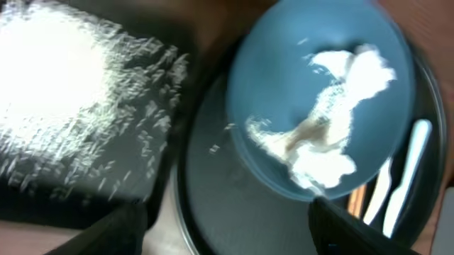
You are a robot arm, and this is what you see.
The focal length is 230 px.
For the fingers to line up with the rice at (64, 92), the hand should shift 147 millimetres left.
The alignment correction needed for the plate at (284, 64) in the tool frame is 62 millimetres right and 24 millimetres up.
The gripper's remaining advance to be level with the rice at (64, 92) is 127 millimetres.
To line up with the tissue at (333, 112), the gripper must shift right.
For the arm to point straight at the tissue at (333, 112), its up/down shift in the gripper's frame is 32 millimetres down.
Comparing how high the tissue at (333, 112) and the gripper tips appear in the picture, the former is higher.
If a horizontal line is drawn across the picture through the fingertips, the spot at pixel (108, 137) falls above it.
